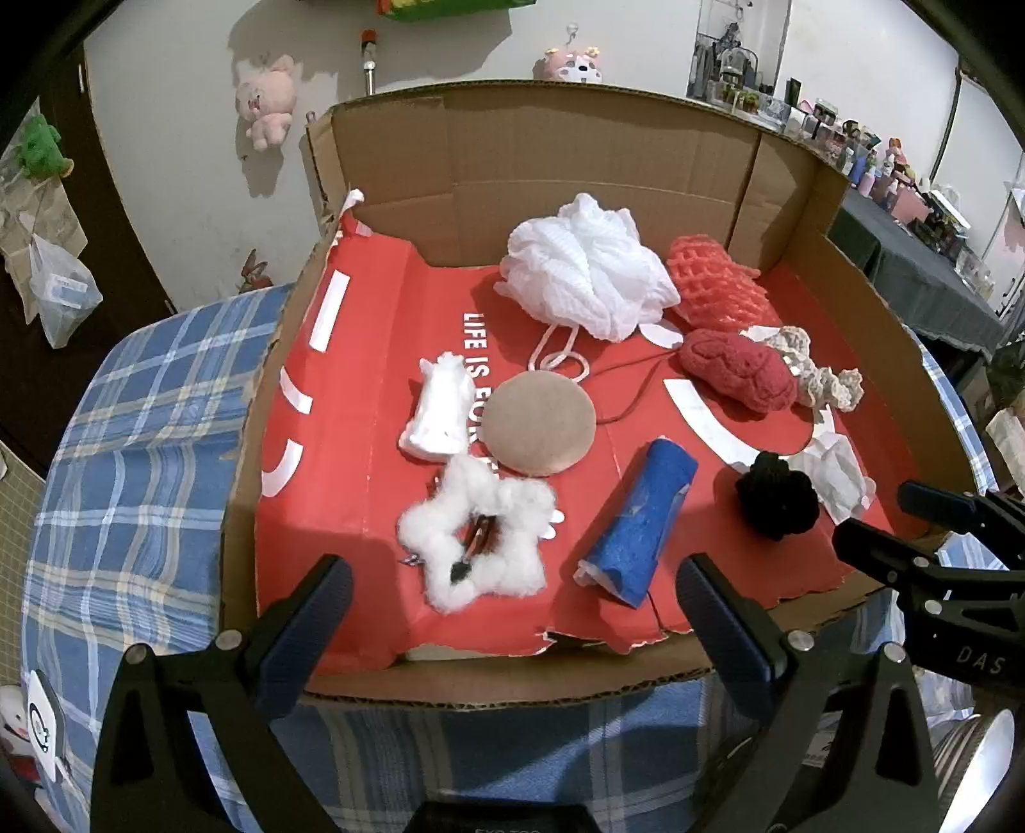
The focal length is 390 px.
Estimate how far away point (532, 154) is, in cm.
19.4
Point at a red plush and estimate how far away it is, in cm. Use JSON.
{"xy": [737, 369], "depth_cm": 18.5}
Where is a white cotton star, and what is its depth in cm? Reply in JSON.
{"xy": [481, 545], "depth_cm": 15.2}
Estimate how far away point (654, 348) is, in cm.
22.3
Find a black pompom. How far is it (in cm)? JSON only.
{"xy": [776, 497], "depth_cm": 14.8}
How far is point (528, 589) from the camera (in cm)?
14.2
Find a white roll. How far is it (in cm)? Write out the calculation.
Pixel: (439, 411)
Edges: (429, 461), (458, 355)
Size in pixels = √((458 - 429)² + (461 - 355)²) = 110 px
Actual size ≈ 5.0 cm
Distance from the camera = focal length × actual size / size in pixels = 390 × 5.0 / 110 = 17.7 cm
